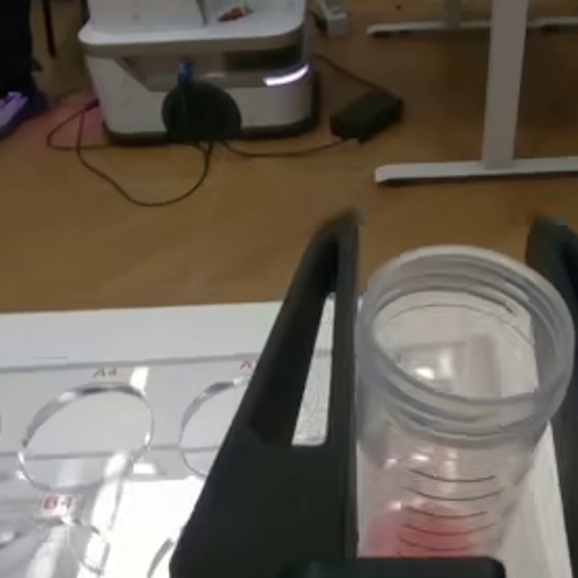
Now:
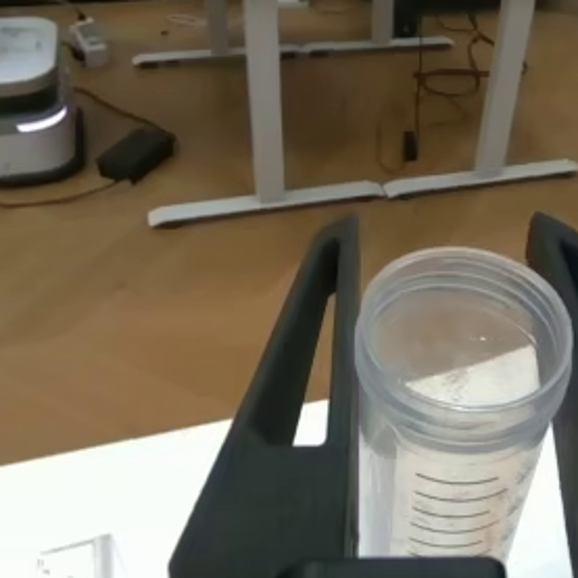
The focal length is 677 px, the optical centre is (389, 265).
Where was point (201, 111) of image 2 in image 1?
[429, 79]
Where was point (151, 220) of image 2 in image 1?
[377, 176]
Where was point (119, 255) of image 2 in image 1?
[344, 207]
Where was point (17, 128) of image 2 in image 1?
[264, 81]
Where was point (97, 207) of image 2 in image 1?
[325, 162]
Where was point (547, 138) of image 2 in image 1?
out of view
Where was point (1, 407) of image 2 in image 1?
hidden
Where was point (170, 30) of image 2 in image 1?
[403, 4]
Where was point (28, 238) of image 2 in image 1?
[263, 185]
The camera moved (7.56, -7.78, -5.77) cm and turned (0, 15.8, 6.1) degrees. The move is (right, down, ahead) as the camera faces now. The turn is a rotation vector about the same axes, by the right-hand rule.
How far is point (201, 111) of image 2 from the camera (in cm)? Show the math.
In image 1: (429, 79)
Lens distortion: small
Corrected for the turn = (429, 79) rotated by (0, -15.8, -6.1) degrees = (219, 81)
Disparity in y = 81 - 111 = -30 px
Pixels from centre = 81 - 265 = -184 px
Depth = (focal length * move down - pixels from centre * move ahead) / disparity = (677 * (-7.78) - (-184) * (-5.77)) / (-30) = (-5267.06 - 1061.68) / (-30) = -6328.74 / (-30) = 211.0 cm
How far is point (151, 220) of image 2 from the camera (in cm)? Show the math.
In image 1: (377, 176)
Lens distortion: small
Corrected for the turn = (377, 176) rotated by (0, -15.8, -6.1) degrees = (175, 184)
Disparity in y = 184 - 220 = -36 px
Pixels from centre = 184 - 265 = -81 px
Depth = (focal length * move down - pixels from centre * move ahead) / disparity = (677 * (-7.78) - (-81) * (-5.77)) / (-36) = (-5267.06 - 467.37) / (-36) = -5734.43 / (-36) = 159.3 cm
